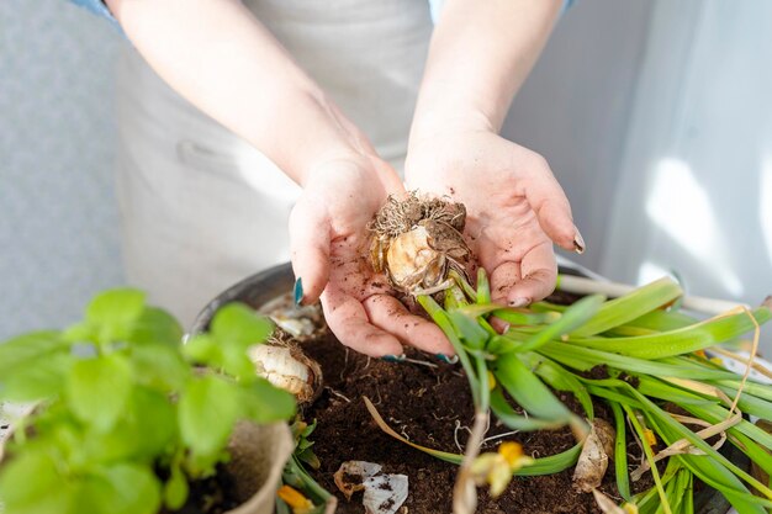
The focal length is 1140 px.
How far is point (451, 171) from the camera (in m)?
0.67
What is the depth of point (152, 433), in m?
0.41
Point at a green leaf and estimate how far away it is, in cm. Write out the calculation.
Position in the image: (630, 306)
Edges: (572, 334), (677, 285)
Span in the image = sqrt((677 - 572)^2 + (334 - 285)^2) = 116 px
Real span: about 6.5 cm
Distance from the camera = focal length * real span / span in the image = 1140 * 6.5 / 116 = 63.9 cm
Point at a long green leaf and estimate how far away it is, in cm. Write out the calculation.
Position in the image: (680, 337)
Edges: (571, 342), (768, 319)
Span in the image = sqrt((768 - 571)^2 + (342 - 319)^2) = 198 px
Real span: about 10.4 cm
Distance from the camera = focal length * real span / span in the image = 1140 * 10.4 / 198 = 59.9 cm
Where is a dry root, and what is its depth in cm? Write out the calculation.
Position in the image: (419, 243)
Edges: (370, 252), (461, 236)
Span in the image = sqrt((461 - 370)^2 + (252 - 236)^2) = 92 px
Real span: about 5.0 cm
Distance from the camera = focal length * real span / span in the image = 1140 * 5.0 / 92 = 62.0 cm
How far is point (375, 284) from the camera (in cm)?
63.0
